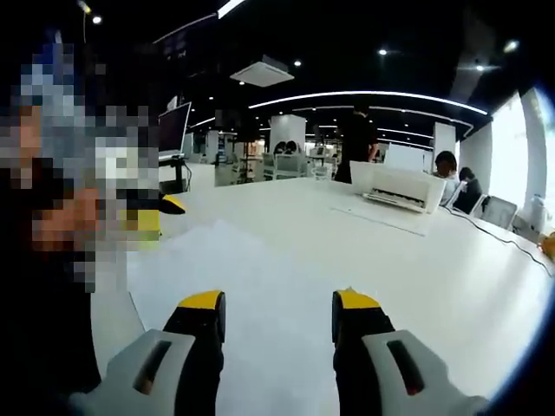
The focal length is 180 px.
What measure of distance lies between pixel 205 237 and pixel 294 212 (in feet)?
0.777

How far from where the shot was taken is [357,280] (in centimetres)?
20.6

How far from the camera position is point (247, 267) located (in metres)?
0.229

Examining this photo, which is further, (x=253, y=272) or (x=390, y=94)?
(x=390, y=94)

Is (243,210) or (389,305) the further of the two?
(243,210)

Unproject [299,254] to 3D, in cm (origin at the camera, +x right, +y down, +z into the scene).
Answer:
(3.2, 6.5, 26.8)

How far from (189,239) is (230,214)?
0.150m

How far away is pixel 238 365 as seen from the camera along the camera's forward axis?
0.319 feet

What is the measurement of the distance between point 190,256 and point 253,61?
131.14 inches

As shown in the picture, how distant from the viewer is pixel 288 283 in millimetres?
201

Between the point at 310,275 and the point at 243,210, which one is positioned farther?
the point at 243,210

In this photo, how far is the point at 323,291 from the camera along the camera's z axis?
0.619 ft

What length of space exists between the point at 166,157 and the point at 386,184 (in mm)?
940

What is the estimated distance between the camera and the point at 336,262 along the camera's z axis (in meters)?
0.249

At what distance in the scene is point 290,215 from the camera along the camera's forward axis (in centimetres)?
44.3

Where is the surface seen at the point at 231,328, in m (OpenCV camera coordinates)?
(-0.041, 0.103, 0.132)

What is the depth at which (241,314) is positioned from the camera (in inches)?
5.93

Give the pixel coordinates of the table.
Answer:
[451, 269]
